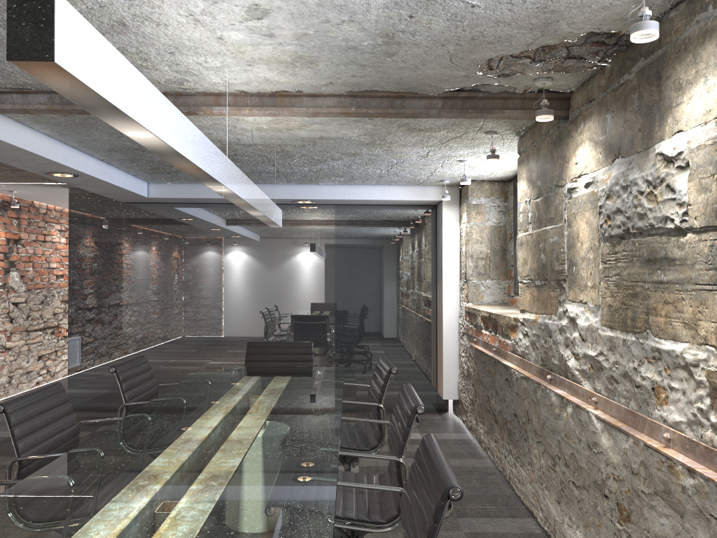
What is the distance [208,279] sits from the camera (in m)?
6.06

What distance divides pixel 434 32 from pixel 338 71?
0.53m

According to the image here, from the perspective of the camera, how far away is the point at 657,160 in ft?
6.57

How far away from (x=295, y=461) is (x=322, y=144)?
2435mm

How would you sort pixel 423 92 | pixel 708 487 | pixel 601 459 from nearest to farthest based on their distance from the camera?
1. pixel 708 487
2. pixel 601 459
3. pixel 423 92

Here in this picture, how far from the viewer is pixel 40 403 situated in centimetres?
247

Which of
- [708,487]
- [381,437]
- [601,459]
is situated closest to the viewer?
[708,487]

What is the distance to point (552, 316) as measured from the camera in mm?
3070

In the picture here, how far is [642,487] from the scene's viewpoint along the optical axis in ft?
6.89

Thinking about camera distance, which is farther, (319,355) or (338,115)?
(319,355)

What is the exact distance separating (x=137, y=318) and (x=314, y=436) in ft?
13.9

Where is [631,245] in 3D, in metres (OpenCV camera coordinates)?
(0.97, -0.08, 2.21)

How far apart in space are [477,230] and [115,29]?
374 centimetres

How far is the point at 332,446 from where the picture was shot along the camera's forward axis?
2.17 m

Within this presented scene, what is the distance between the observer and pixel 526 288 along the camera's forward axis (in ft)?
11.7

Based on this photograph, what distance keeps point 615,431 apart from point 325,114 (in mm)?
1837

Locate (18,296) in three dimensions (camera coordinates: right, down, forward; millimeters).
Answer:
(-2811, 229, 5135)

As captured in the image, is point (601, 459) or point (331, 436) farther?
point (601, 459)

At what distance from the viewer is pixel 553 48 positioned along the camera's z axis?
2.37 meters

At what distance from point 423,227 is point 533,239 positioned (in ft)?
8.94

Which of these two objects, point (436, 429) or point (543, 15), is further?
point (436, 429)

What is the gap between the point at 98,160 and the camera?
4.55m

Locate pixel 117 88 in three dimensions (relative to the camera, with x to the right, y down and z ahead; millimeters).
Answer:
(-469, -351, 1207)
